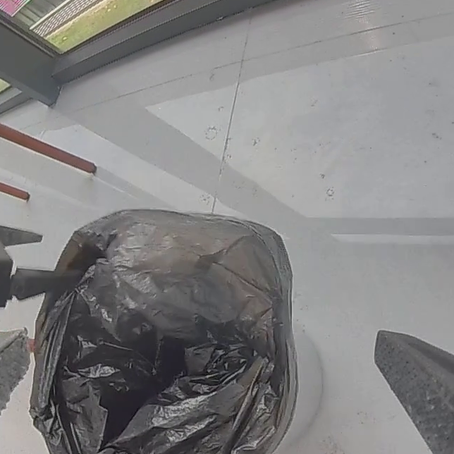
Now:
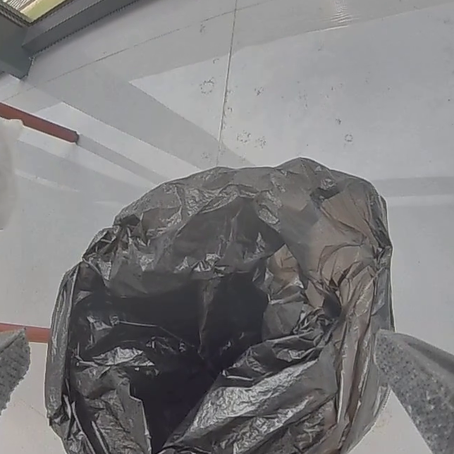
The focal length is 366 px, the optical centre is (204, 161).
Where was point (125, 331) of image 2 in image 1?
[107, 351]
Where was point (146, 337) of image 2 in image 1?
[125, 358]
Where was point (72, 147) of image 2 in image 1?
[90, 177]
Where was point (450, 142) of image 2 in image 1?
[423, 203]
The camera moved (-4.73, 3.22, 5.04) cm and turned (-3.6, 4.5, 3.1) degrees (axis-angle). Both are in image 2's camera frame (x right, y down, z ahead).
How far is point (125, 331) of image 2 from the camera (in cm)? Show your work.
Match in image 1: (107, 351)
Lens distortion: too large to triangulate
Depth: about 27.1 cm
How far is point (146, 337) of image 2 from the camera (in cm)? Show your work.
Match in image 1: (125, 358)
Lens distortion: too large to triangulate
Depth: about 26.9 cm
